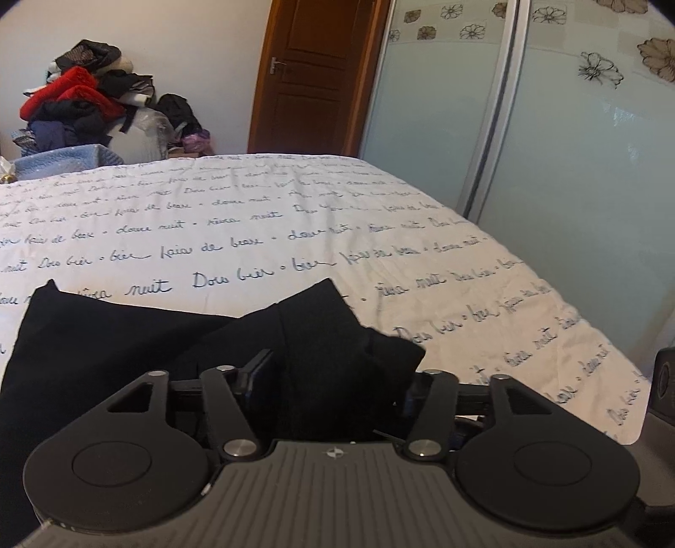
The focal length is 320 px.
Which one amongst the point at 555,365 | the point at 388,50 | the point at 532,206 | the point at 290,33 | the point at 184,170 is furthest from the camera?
the point at 290,33

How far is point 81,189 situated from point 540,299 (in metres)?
0.76

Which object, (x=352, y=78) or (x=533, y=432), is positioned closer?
(x=533, y=432)

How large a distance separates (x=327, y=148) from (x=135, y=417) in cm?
282.1

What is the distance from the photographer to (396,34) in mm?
1117

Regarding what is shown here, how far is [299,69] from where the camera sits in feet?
6.92

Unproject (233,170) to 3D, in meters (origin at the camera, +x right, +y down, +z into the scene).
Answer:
(-0.199, -0.224, 0.570)

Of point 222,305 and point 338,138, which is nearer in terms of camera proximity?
point 222,305

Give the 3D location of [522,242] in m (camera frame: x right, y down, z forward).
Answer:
(0.540, -0.121, 0.792)

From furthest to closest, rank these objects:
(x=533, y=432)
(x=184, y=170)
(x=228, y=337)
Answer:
(x=184, y=170), (x=228, y=337), (x=533, y=432)

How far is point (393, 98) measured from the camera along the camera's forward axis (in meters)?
1.24

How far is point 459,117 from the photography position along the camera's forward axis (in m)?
0.92

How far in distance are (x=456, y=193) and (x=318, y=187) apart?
2.135 feet

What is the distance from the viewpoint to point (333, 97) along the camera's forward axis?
7.733 ft

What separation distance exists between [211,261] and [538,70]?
3.152 feet

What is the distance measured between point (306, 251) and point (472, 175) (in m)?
0.79

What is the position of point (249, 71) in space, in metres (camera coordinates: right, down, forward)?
(-0.663, -1.656, 1.985)

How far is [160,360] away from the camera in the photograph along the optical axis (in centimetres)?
16.4

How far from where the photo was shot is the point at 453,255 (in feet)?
1.34

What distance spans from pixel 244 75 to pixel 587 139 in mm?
2336

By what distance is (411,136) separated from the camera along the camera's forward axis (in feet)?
3.85

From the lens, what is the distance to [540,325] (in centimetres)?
30.4

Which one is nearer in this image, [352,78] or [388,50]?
[388,50]
